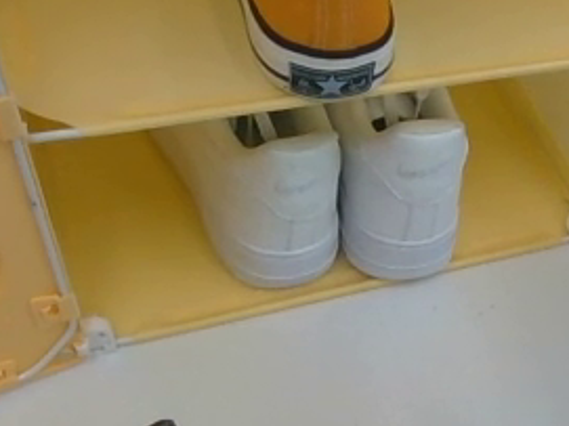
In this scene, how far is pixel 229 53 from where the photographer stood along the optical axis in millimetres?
409

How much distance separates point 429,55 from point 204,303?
7.91 inches

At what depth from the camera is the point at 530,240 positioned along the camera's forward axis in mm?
550

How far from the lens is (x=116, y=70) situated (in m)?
0.399

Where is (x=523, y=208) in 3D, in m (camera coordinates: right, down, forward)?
(0.168, -0.004, 0.570)

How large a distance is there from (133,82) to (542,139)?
1.108ft

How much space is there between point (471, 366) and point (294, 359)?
0.107 meters

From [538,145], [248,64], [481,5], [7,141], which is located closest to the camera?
[7,141]

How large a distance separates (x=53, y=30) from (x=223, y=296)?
17.8 cm

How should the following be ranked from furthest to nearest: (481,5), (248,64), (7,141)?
1. (481,5)
2. (248,64)
3. (7,141)

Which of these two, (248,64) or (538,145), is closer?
(248,64)

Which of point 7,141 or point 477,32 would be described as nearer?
point 7,141

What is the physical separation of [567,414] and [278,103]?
0.818 feet

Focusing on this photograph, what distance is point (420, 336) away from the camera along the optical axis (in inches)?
19.70

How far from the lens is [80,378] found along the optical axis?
479mm

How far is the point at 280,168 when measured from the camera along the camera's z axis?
453 mm

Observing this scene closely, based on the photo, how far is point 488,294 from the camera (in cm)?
52.3

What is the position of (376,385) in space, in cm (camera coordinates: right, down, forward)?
(5.4, 10.1, 47.7)

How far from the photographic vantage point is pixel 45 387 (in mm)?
476

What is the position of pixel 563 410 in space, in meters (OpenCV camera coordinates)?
(0.166, 0.117, 0.465)

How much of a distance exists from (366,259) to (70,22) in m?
0.208

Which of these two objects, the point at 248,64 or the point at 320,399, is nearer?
the point at 248,64

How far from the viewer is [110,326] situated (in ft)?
1.591
